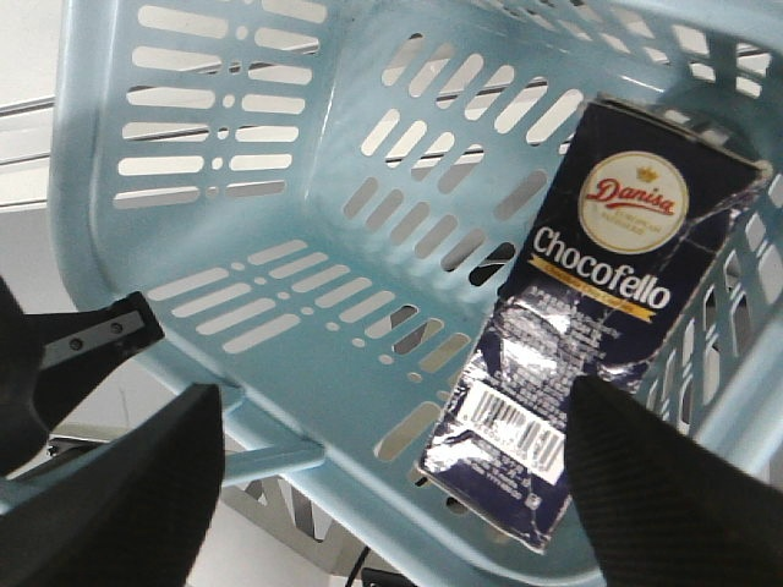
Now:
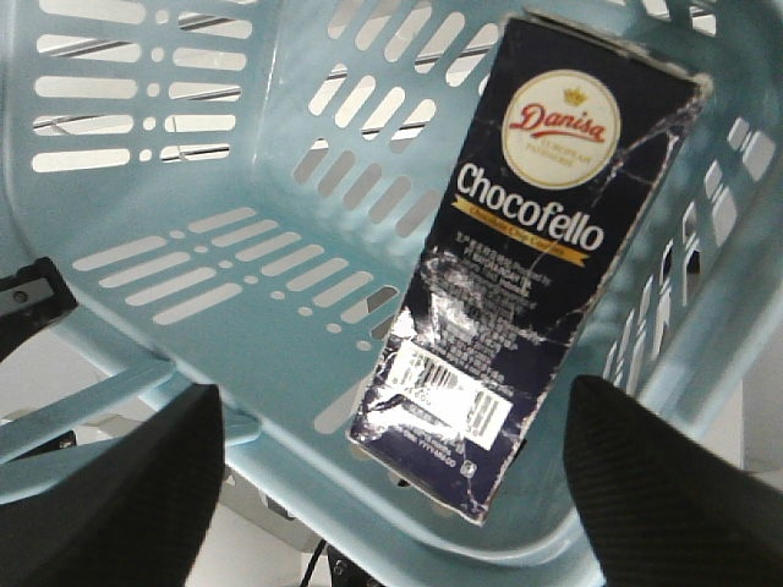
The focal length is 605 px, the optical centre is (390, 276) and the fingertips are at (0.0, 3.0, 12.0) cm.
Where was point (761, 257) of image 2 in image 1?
out of view
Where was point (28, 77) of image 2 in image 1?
[117, 123]
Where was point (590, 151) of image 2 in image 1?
[660, 222]
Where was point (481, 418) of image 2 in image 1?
[547, 455]
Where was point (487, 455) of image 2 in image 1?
[552, 489]
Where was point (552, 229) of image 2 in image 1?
[623, 288]
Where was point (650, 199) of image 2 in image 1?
[713, 266]
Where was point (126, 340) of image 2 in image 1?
[198, 367]
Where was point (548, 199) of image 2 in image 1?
[620, 262]
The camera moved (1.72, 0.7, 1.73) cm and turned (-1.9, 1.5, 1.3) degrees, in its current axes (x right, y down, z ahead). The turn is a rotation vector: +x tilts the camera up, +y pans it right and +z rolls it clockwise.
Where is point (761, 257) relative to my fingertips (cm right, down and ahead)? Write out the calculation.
Same point in image 1: out of view, so can't triangulate
Estimated depth ≈ 12.6 cm
Right of the camera = (x - centre x) * depth / focal length = (761 - 390) * 12.6 / 605 = 7.7 cm
Down from the camera = (y - centre y) * depth / focal length = (257 - 276) * 12.6 / 605 = -0.4 cm
Offset = (right, down, depth) - fingertips = (7.7, -0.4, 12.6) - (0.0, 3.0, 12.0) = (7.7, -3.4, 0.6) cm
Between the fingers? no
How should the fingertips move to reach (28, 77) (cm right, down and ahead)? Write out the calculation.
Same point in image 1: (117, 123)
Lens distortion: small
Corrected for the turn = (117, 123) rotated by (1.9, -1.5, -1.3) degrees = (91, 106)
Shift in x = 91 - 28 = 63 px
Pixels from centre = 91 - 390 = -299 px
Depth = (focal length * move right - pixels from centre * move ahead) / shift = (605 * 1.72 - (-299) * 1.73) / 63 = (1040.6 - (-517.27)) / 63 = 1557.87 / 63 = 24.7 cm
Right of the camera = (x - centre x) * depth / focal length = (28 - 390) * 24.7 / 605 = -14.8 cm
Down from the camera = (y - centre y) * depth / focal length = (77 - 276) * 24.7 / 605 = -8.1 cm
Offset = (right, down, depth) - fingertips = (-14.8, -8.1, 24.7) - (0.0, 3.0, 12.0) = (-14.8, -11.1, 12.7) cm
Between the fingers? no
